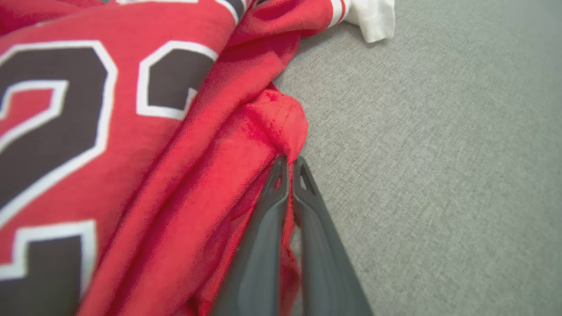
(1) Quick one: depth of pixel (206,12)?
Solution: 3 inches
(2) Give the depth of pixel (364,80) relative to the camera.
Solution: 6 inches
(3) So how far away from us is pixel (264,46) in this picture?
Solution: 5 inches
